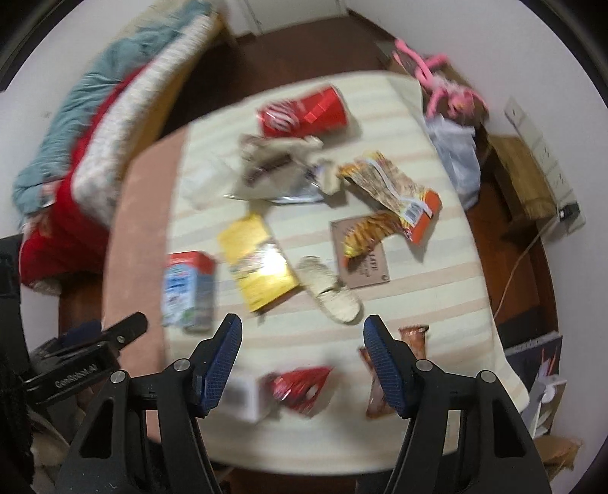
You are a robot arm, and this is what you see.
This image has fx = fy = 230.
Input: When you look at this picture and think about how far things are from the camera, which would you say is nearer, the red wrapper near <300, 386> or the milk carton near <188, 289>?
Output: The red wrapper
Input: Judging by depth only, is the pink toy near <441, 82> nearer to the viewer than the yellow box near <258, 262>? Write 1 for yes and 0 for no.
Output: 0
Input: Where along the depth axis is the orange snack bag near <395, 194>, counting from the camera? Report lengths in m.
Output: 0.200m
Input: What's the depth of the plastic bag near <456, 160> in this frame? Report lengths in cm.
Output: 55.5cm
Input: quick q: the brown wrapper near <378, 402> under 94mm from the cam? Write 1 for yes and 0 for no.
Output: 0
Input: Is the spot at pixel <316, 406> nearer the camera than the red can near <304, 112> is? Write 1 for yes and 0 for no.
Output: 1
